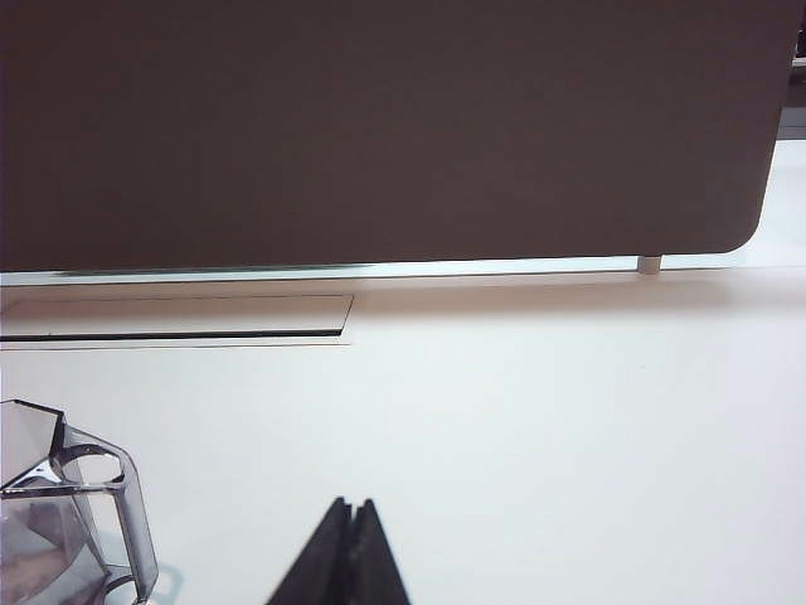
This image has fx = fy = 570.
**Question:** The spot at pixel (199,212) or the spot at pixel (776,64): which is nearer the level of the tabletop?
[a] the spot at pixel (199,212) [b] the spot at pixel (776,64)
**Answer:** [a] the spot at pixel (199,212)

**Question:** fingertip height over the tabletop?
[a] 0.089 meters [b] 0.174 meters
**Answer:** [b] 0.174 meters

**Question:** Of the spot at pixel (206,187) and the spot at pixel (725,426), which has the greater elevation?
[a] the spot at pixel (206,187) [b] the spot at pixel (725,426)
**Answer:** [a] the spot at pixel (206,187)

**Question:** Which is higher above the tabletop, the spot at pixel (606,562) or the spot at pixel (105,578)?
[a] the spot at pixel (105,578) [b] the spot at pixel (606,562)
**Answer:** [a] the spot at pixel (105,578)

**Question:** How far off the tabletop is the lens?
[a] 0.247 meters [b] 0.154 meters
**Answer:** [a] 0.247 meters

